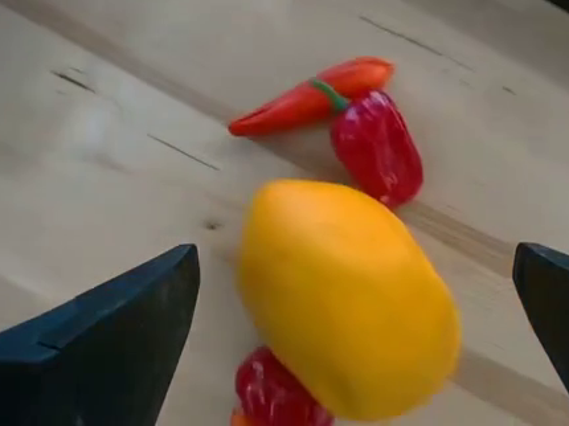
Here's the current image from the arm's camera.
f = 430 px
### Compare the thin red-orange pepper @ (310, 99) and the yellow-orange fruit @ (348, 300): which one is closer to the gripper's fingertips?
The yellow-orange fruit

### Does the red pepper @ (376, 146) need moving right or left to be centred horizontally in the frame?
Left

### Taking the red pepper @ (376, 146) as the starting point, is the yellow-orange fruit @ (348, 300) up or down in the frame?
Down

